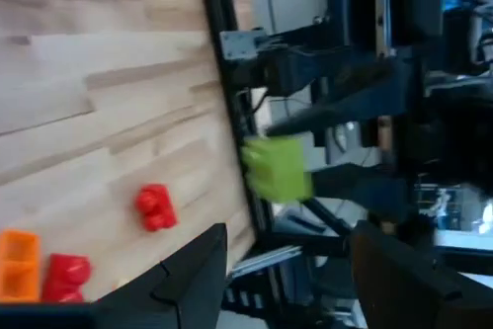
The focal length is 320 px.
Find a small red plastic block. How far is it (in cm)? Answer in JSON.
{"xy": [70, 266], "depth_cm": 33.0}
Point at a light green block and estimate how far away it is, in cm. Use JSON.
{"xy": [279, 180], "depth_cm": 16.3}
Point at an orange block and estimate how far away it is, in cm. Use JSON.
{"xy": [9, 286], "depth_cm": 27.6}
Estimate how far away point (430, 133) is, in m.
0.187
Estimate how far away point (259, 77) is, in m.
0.594
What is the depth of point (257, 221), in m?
0.720
